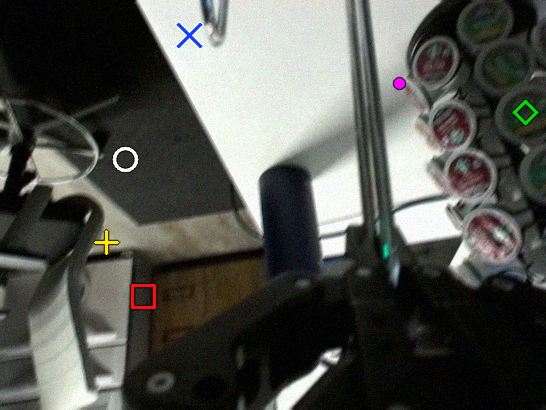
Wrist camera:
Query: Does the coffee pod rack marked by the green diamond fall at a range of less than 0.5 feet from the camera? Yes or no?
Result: No
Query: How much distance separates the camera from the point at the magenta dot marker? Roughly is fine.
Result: 2 feet.
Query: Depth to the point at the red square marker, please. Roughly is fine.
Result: Depth: 10 feet.
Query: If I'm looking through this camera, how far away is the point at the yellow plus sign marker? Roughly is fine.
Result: I'd estimate 9 feet.
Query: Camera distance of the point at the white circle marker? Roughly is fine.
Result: Maybe 7 feet.
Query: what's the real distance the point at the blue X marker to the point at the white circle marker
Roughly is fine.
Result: I'd say 6 feet.
